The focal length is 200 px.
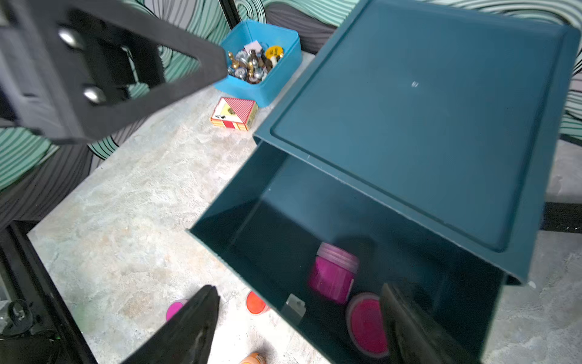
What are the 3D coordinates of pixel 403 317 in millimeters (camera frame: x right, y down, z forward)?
(41, 49, 78)

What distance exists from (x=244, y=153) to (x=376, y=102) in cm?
32.6

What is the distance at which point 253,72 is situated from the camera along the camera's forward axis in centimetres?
51.4

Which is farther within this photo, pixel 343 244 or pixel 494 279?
pixel 343 244

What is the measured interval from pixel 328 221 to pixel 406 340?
127mm

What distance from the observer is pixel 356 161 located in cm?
14.6

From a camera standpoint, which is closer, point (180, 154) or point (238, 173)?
point (238, 173)

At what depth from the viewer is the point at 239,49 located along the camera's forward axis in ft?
1.838

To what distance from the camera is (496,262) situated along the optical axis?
0.351ft

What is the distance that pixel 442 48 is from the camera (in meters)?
0.176

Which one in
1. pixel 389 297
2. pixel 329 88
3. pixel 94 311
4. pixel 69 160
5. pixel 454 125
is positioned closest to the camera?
pixel 389 297

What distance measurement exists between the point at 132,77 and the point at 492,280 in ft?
0.821

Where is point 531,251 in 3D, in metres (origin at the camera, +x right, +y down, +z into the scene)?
(0.124, 0.036, 0.107)

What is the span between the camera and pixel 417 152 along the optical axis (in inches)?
5.56

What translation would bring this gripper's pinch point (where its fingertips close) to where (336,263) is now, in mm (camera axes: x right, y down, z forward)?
(33, 14, 72)

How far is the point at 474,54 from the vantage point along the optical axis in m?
0.168

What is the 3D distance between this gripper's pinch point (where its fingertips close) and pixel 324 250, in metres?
0.081

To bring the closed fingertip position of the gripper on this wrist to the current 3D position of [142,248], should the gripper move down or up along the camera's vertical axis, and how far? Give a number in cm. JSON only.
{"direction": "down", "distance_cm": 7.2}

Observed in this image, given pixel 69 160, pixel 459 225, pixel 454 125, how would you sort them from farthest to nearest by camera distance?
pixel 69 160 > pixel 454 125 > pixel 459 225

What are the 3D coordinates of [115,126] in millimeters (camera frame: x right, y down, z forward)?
(-90, -25, 102)

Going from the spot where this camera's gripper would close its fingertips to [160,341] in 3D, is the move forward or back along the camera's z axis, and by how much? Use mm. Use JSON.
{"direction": "back", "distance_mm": 28}

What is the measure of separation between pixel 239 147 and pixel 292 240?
0.986 ft

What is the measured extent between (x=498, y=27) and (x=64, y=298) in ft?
2.319

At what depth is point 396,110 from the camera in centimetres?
15.9

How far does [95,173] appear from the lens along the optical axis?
1.594ft

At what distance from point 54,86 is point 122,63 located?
0.141 feet

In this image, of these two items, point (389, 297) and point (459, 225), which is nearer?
point (389, 297)
